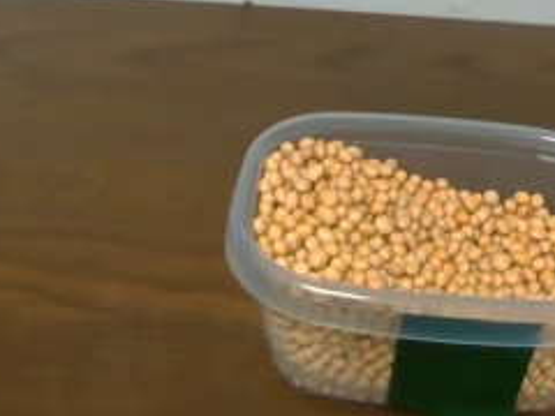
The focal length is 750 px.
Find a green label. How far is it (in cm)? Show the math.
Location: (454, 377)
Edges: (395, 352), (521, 381)
Size in the image = sqrt((521 - 395)^2 + (381 - 352)^2) = 129 px
True size: about 4.7 cm
Depth = focal length * true size / size in the image = 750 * 4.7 / 129 = 27.3 cm
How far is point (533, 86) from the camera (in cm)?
52.6
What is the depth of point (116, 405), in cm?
28.1
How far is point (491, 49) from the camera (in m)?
0.572
